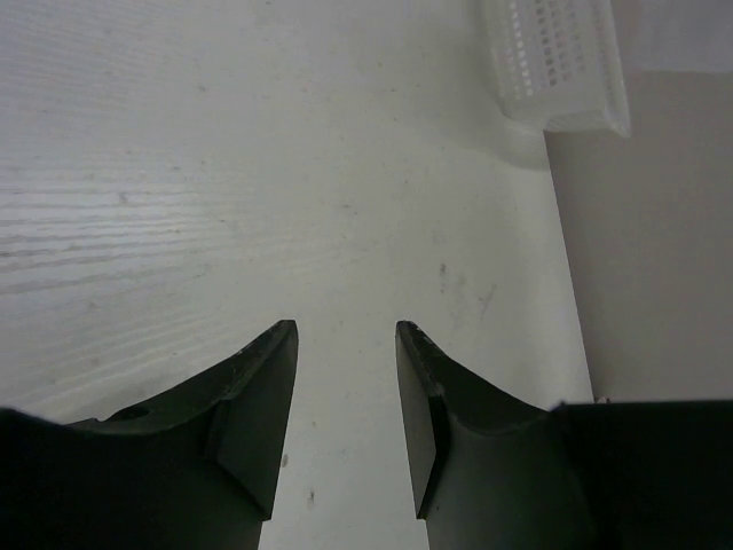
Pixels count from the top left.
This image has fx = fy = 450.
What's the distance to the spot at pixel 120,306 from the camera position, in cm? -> About 16.3 centimetres from the camera.
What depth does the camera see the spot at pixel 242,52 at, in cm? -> It's about 22.2 centimetres away.
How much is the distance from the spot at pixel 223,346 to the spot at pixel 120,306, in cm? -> Approximately 4.6 centimetres.
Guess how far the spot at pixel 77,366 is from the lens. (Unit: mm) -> About 149 millimetres from the camera.
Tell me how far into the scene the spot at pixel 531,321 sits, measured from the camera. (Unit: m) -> The spot at pixel 531,321 sits about 0.507 metres away.
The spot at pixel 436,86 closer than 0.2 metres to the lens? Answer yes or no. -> no
